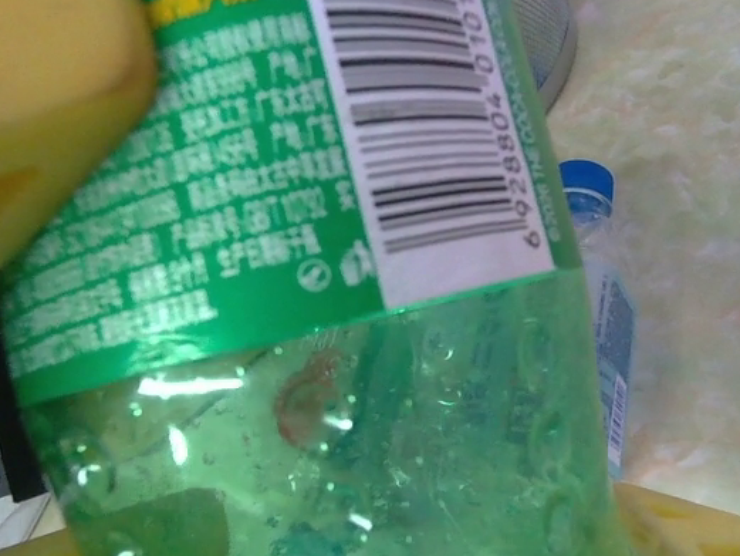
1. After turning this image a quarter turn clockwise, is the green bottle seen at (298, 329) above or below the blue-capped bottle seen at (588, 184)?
above
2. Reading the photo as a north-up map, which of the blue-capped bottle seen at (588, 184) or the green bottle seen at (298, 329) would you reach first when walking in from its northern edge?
the blue-capped bottle
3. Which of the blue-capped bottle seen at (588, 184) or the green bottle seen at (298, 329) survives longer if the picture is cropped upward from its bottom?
the blue-capped bottle
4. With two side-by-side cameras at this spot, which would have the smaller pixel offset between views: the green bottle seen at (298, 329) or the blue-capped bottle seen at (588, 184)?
the blue-capped bottle
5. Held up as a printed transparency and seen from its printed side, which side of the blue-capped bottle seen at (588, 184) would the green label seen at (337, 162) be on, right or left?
left
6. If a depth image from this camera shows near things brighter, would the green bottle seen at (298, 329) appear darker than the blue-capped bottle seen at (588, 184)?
no
